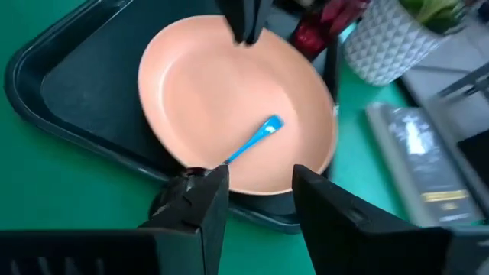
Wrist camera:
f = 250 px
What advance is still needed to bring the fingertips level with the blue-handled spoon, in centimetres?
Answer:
20.5 cm.
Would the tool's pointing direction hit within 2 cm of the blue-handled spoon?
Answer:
Nope.
